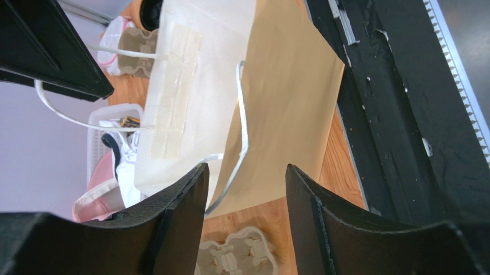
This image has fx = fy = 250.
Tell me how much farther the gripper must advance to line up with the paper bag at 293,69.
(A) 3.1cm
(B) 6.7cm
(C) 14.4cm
C
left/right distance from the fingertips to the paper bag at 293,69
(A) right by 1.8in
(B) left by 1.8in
A
